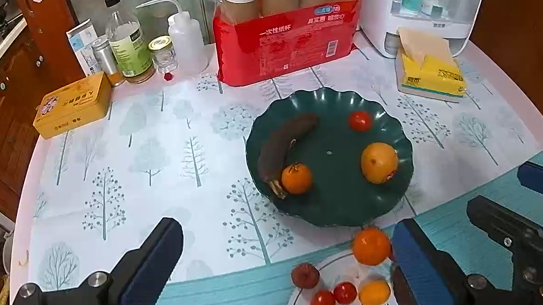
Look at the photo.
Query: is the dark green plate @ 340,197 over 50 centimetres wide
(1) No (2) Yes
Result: (1)
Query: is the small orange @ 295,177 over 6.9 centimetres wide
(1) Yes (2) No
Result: (2)
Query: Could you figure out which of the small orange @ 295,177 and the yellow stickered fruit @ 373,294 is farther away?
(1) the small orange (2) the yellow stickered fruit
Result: (1)
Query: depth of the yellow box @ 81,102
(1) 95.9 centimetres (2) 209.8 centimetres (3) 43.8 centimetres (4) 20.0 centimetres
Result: (3)
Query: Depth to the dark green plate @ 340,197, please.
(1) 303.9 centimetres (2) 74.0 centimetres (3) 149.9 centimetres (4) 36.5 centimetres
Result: (4)
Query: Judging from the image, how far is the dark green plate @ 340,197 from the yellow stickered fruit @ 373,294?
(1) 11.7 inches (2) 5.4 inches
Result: (2)
